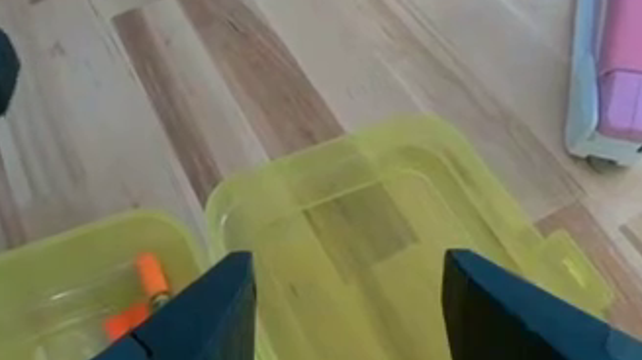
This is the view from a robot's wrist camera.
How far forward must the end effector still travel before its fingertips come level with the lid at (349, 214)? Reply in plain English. Depth-wise, along the approach, the lid at (349, 214) lies in front of the fingers by 20.0 centimeters.
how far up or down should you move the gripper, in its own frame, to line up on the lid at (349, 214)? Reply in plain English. For the arm to point straight at the lid at (349, 214), its up/down shift in gripper coordinates is 8.0 centimeters down.
